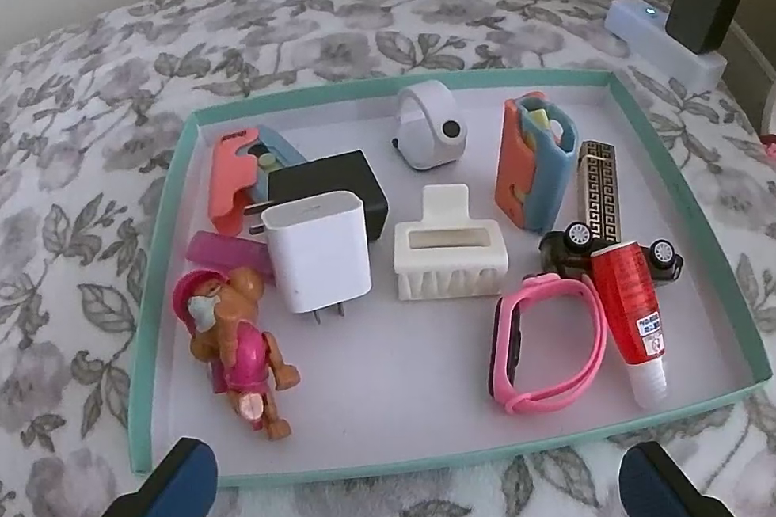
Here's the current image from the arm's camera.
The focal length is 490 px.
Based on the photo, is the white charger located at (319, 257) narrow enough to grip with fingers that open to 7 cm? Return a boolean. True
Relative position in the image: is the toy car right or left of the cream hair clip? Right
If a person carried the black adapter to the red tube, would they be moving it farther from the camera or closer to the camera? Closer
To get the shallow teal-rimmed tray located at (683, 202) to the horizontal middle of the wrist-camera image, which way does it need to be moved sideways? Left
